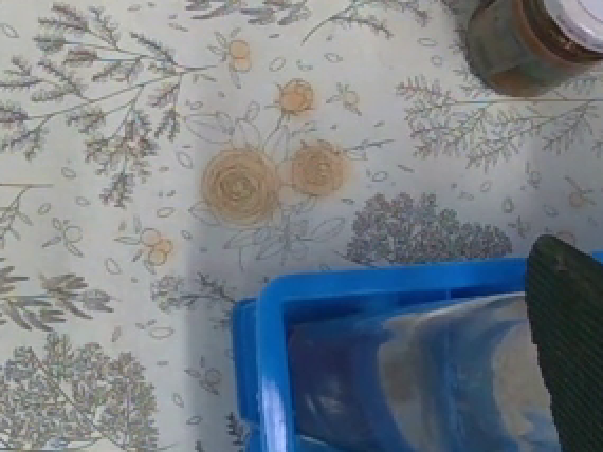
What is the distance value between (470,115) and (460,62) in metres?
0.03

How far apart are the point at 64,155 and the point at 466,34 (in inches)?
8.94

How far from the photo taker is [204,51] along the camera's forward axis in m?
0.46

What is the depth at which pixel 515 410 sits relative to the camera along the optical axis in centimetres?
25.8

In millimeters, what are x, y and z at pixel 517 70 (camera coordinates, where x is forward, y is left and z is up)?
(468, -111, 81)

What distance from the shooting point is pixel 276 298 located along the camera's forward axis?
365mm

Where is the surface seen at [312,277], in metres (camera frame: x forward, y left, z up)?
(0.371, -0.004, -0.020)

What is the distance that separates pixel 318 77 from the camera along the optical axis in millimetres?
474

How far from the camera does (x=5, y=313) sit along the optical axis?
41.8 centimetres

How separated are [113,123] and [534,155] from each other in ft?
0.75

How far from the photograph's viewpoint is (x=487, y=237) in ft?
1.60

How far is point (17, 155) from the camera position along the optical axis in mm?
429

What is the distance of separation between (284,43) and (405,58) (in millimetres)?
67

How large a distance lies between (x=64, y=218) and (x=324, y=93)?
0.483ft

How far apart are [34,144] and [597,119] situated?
307mm

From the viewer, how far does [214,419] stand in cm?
43.7

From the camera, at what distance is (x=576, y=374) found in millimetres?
129

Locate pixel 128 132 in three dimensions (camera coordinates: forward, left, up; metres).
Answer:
(0.444, 0.086, 0.047)
